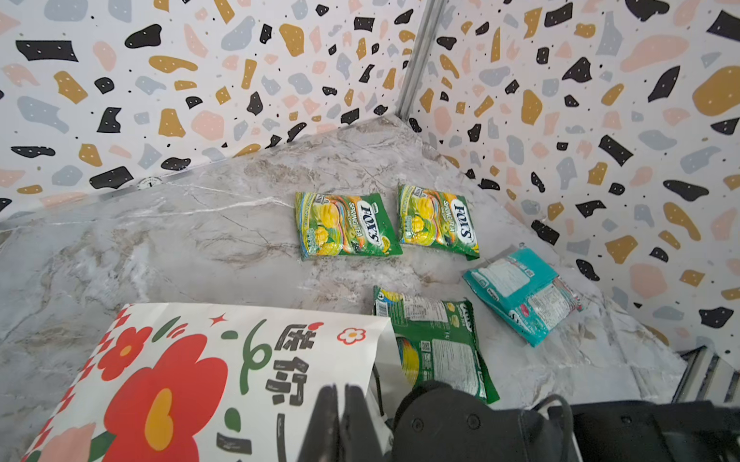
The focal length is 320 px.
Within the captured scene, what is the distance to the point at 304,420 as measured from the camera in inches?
5.21

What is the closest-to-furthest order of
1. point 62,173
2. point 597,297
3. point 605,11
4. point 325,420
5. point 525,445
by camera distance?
point 325,420
point 525,445
point 62,173
point 605,11
point 597,297

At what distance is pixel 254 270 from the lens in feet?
1.543

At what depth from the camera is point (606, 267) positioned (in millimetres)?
663

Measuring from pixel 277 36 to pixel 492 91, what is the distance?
1.474ft

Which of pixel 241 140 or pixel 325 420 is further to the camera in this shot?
pixel 241 140

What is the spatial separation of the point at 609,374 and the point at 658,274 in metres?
0.216

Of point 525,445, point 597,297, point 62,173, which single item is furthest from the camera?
point 597,297

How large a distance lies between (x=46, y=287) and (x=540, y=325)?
681mm

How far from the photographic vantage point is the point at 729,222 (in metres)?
0.523

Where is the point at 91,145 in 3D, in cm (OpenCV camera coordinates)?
(-42.3, -12.1, 45.4)

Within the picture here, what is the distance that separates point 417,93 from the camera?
0.837 meters

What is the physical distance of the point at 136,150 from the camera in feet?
1.647

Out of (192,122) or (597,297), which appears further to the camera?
(597,297)

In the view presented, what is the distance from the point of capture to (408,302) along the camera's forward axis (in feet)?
1.540

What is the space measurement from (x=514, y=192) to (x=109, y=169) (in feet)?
2.569

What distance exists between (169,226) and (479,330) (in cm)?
49.7

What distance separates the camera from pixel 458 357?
16.87 inches

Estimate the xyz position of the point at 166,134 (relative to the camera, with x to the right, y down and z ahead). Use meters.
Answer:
(-0.346, -0.152, 0.520)

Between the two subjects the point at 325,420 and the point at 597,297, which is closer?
the point at 325,420

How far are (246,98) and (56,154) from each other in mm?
293

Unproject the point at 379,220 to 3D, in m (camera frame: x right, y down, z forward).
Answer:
(0.014, -0.016, 0.573)

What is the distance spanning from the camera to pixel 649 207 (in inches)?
23.01
